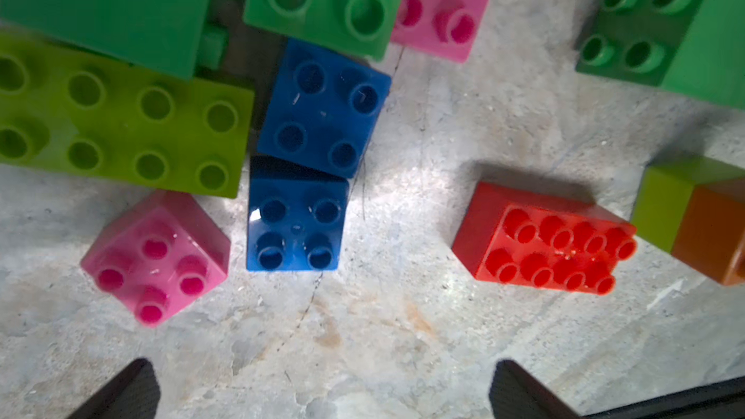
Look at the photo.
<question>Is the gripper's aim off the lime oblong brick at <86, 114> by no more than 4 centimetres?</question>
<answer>No</answer>
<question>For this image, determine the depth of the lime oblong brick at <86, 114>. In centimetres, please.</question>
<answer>9 centimetres</answer>
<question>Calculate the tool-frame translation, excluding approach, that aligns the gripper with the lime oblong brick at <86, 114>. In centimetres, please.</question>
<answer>Left: 6 centimetres and up: 6 centimetres</answer>
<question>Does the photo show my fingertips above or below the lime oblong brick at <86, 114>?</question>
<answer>Below</answer>
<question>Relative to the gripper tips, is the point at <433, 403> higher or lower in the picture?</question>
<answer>Lower</answer>
